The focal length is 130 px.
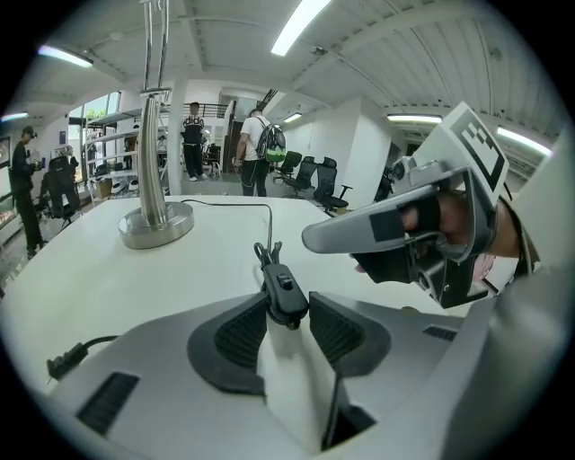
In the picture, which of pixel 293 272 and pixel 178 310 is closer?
pixel 178 310

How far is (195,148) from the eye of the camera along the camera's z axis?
2.414m

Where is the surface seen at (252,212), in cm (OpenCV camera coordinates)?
(-9.5, -4.2, 34.4)

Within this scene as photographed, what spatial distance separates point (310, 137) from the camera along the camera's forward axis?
3.754 metres

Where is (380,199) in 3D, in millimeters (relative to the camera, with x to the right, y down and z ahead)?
(2928, -940, 3800)

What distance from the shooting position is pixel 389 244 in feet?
0.253

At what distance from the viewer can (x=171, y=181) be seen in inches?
89.89

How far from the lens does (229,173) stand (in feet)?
13.618

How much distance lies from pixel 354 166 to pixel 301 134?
2.542 meters

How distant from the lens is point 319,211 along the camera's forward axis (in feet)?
1.493

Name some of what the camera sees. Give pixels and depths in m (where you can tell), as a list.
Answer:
- black plug (64, 363)
- small black inline switch (286, 292): 0.103 m

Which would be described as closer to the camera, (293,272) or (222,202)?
(293,272)

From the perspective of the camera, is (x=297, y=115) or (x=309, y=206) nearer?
(x=309, y=206)

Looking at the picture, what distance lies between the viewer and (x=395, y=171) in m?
0.117

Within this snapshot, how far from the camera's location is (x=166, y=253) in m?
0.160

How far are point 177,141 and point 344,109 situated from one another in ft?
12.433

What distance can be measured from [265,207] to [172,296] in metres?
0.318

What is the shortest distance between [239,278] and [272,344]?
87mm
